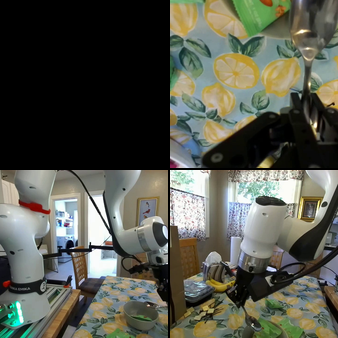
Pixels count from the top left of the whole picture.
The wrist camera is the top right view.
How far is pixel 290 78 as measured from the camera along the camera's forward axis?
29.5 cm

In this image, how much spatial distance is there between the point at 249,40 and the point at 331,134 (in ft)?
0.639

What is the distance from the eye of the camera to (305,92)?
16.4cm

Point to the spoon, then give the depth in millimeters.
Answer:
(314, 26), 134 millimeters

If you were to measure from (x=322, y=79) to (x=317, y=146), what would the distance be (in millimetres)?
229

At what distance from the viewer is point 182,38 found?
276mm

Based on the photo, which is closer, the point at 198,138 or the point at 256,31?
the point at 256,31

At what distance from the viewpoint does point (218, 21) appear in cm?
25.1

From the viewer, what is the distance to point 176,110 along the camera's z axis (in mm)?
388

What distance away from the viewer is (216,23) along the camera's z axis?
25.4 centimetres

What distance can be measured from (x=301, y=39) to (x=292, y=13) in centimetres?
2.3

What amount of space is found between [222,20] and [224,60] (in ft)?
0.218

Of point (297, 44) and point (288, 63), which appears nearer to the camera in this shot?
point (297, 44)

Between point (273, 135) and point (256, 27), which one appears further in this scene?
point (256, 27)

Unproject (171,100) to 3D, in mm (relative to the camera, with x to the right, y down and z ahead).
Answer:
(-165, 34, 370)

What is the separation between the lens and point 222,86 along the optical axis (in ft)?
1.069

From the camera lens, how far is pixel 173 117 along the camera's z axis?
0.405m

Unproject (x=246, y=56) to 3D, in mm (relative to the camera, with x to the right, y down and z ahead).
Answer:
(-12, -45, 281)
